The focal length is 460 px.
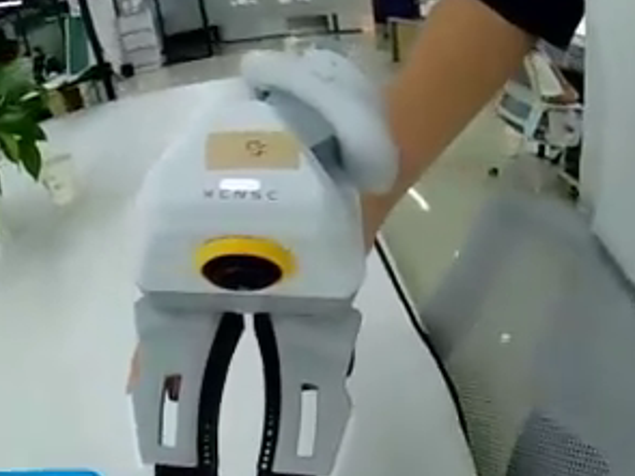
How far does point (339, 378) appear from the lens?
0.530ft

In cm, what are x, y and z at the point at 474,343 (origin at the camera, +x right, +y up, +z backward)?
(14.4, -8.7, -38.6)

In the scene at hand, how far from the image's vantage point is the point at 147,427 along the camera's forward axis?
0.146 meters

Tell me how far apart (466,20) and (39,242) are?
0.656 meters

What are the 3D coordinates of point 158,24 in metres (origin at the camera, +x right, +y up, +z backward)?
(-2.156, 3.317, -6.027)

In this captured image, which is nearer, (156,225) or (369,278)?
(156,225)

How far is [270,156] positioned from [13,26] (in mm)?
6652

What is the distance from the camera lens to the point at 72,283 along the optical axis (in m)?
0.515

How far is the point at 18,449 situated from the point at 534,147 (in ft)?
10.149

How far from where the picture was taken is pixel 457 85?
10.46 inches

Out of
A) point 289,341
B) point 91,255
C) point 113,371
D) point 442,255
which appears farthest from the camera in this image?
point 442,255

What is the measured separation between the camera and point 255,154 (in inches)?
4.78

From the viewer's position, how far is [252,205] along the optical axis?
11.5cm

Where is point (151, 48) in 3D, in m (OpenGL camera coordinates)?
(-2.300, 2.979, -6.160)

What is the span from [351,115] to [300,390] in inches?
3.77

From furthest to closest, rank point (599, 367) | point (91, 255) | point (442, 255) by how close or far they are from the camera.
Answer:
point (442, 255) → point (91, 255) → point (599, 367)

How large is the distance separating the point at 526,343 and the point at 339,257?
277mm

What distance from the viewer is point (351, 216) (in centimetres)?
13.5

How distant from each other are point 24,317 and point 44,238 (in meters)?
0.224

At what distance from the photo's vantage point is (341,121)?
0.434 feet

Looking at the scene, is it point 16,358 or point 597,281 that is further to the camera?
point 16,358

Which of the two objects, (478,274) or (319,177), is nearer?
(319,177)

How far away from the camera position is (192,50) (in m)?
6.310
